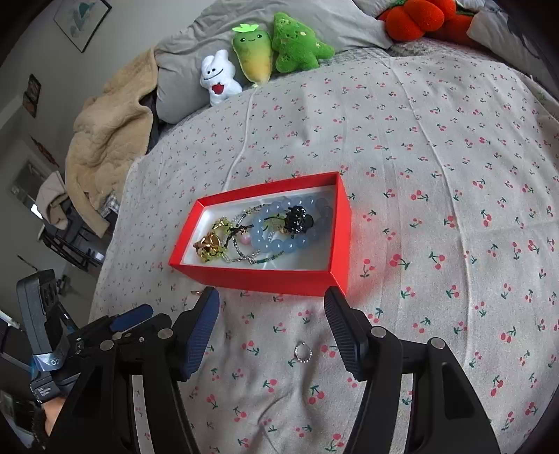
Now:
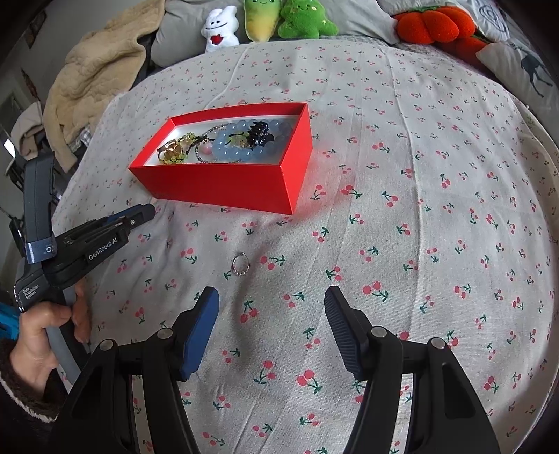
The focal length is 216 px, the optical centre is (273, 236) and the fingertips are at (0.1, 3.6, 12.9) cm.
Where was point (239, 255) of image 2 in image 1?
[300, 344]
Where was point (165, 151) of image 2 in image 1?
[202, 247]
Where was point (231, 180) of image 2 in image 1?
[281, 281]
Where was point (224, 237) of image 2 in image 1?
[282, 328]
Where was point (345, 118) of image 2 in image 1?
[376, 167]
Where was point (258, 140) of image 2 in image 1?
[298, 228]
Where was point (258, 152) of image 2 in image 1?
[301, 242]
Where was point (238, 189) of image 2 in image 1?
[288, 285]
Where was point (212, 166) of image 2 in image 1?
[258, 271]
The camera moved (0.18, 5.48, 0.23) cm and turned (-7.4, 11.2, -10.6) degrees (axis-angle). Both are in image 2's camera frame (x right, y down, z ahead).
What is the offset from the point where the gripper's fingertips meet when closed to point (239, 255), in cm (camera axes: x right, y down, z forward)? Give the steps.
Match in image 1: (300, 344)
Lens distortion: too large to triangulate
Estimated depth ≈ 17.6 cm
Right of the camera = (x − centre x) × depth ÷ focal length = (239 − 273) × 17.6 ÷ 216 = -2.8 cm
Down from the camera = (y − centre y) × depth ÷ focal length = (255 − 236) × 17.6 ÷ 216 = 1.5 cm
Offset = (right, down, depth) − fingertips = (-2.8, 1.5, 17.6) − (0.1, 3.6, 12.9) = (-2.9, -2.1, 4.7) cm
Between the fingers? no
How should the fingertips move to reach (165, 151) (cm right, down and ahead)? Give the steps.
Match in image 1: (202, 247)
Lens distortion: too large to triangulate
Estimated depth ≈ 19.1 cm
Right of the camera ≈ -11.3 cm
Down from the camera ≈ -8.9 cm
Offset = (right, down, depth) − fingertips = (-11.3, -8.9, 19.1) − (0.1, 3.6, 12.9) = (-11.4, -12.5, 6.2) cm
Between the fingers? no
